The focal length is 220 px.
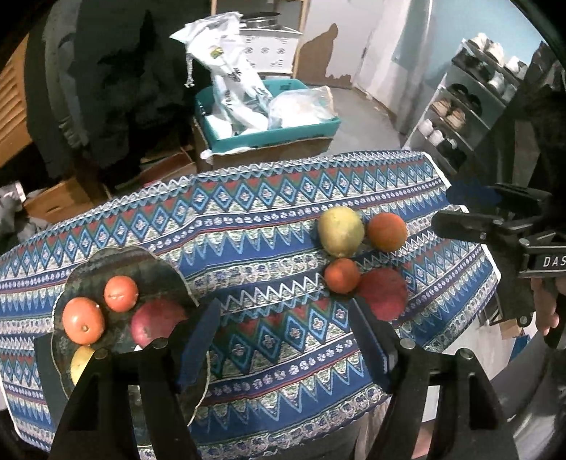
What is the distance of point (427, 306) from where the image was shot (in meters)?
0.287

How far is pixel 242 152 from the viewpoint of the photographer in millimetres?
471

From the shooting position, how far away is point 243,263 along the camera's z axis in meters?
0.271

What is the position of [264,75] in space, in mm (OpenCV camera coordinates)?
(-60, -524, 617)

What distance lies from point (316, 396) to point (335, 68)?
1956 millimetres

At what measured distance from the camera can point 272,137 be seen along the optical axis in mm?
486

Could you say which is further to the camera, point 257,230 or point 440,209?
point 440,209

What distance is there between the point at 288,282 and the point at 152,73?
566 millimetres

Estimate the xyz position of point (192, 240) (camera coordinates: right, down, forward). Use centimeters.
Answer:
(-11.8, 1.3, 27.3)

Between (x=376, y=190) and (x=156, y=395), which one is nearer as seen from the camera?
(x=156, y=395)

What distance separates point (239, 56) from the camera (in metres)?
0.457

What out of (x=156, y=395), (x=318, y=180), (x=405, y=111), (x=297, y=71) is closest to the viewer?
(x=156, y=395)

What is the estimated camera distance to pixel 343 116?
1.296 metres

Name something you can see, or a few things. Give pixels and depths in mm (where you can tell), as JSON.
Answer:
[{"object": "yellow fruit", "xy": [81, 361]}, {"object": "red apple", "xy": [154, 321], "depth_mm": 176}, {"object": "dark plate", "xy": [92, 263]}]

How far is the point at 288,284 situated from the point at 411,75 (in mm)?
1592

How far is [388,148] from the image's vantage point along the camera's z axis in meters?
1.188

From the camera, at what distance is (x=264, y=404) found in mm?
177

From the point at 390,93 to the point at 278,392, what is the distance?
1916 millimetres
